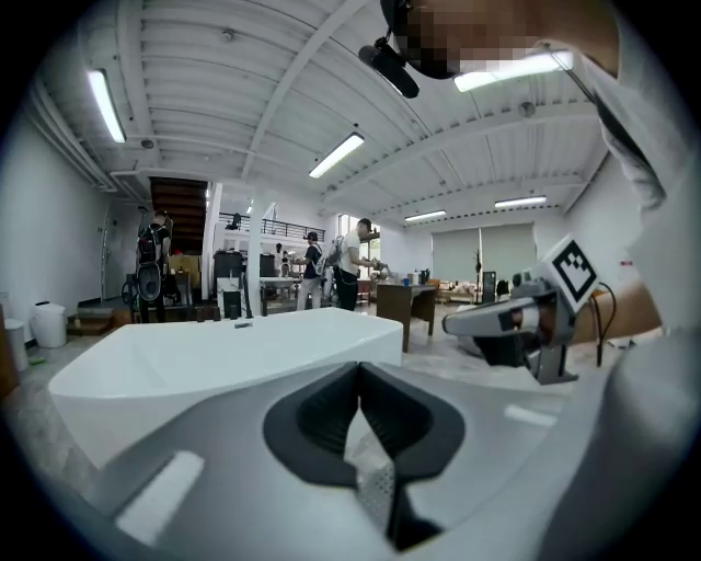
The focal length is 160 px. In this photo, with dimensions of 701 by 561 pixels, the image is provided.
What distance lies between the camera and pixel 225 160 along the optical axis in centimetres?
201.1

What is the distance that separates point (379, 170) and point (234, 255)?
2950mm

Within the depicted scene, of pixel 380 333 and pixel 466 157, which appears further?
pixel 466 157

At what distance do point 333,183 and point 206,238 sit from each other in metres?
2.685

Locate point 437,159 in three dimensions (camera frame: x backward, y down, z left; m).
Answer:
(-2.206, -1.946, -1.340)

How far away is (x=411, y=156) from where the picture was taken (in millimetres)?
2002

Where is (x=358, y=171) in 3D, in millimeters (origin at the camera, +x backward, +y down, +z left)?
(-2752, -1973, -57)

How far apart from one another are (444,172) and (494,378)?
321.4 cm

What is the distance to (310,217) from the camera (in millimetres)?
6761

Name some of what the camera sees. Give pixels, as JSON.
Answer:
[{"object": "perforated bath mat", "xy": [374, 488]}]

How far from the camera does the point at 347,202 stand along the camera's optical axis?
4077 millimetres

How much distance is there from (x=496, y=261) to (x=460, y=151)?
3591mm

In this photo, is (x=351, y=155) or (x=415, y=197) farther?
(x=415, y=197)

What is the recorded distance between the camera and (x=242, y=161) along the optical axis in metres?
2.162

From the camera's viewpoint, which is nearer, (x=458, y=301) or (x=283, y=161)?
(x=283, y=161)

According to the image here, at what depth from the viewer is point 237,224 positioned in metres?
6.521

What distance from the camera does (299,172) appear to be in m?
2.739

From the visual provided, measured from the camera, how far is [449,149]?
192.8 centimetres
